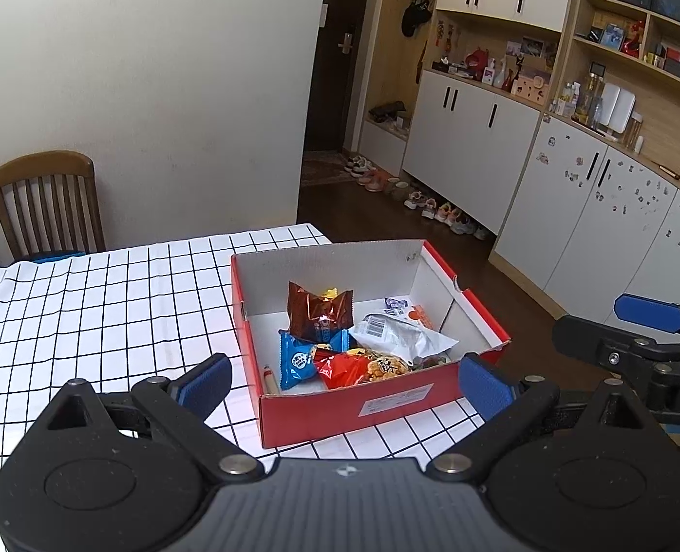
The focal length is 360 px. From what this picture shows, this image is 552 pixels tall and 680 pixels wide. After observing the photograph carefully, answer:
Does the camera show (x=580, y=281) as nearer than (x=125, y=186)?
No

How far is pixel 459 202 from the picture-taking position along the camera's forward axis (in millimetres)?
2256

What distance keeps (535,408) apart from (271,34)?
1297 millimetres

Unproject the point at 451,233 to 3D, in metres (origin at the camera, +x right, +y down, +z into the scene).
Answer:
(0.749, -0.285, 2.361)

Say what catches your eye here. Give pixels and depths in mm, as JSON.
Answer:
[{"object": "red box", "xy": [350, 405], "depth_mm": 334}, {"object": "checked tablecloth", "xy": [82, 315], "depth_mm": 442}]

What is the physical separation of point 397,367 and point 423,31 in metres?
2.987

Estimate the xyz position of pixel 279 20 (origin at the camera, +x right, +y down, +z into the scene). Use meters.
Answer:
(-0.208, -0.858, 0.996)

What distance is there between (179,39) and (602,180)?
184.2 centimetres

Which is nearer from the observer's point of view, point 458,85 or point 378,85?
point 458,85

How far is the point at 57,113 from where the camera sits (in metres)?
0.808

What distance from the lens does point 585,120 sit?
1527 millimetres

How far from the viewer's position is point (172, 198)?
3.971ft

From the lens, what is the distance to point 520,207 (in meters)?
1.831

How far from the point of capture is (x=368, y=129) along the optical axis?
2.945 m

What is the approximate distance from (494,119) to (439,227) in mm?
834

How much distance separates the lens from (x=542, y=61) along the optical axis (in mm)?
1723

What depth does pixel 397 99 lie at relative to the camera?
2926 mm

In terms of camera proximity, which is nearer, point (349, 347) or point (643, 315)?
point (643, 315)
